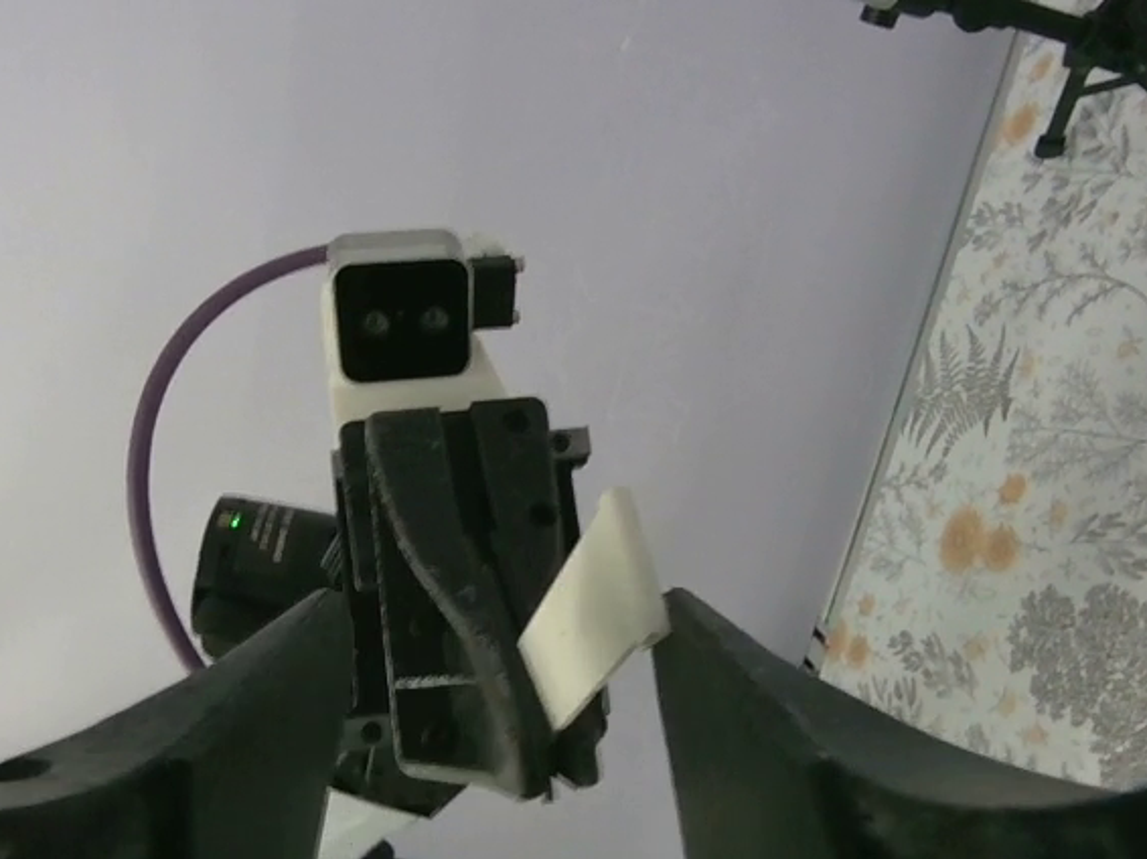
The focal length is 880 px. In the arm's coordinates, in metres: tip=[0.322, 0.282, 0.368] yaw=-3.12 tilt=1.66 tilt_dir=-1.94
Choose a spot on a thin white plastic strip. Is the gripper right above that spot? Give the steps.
Thin white plastic strip: pixel (600, 618)
Spot straight below the gripper: (600, 622)
Offset right in the image ≈ 0.000 m
Offset up in the image ≈ 0.001 m
Image right, in the arm's axes = (cos(yaw), sin(yaw)) = (cos(-3.12), sin(-3.12)) = (-1.000, -0.022)
Image up, in the arm's axes = (-sin(yaw), cos(yaw)) = (0.022, -1.000)
Move = offset right × image right + offset up × image up = 0.000 × (-1.000, -0.022) + 0.001 × (0.022, -1.000) = (0.000, -0.001) m
New position = tip + move = (0.322, 0.282) + (0.000, -0.001) = (0.322, 0.281) m
Length of the move = √(0.000² + (-0.001)²) = 0.001 m
Lined up (within 0.02 m)? 0.001 < 0.02, so yes
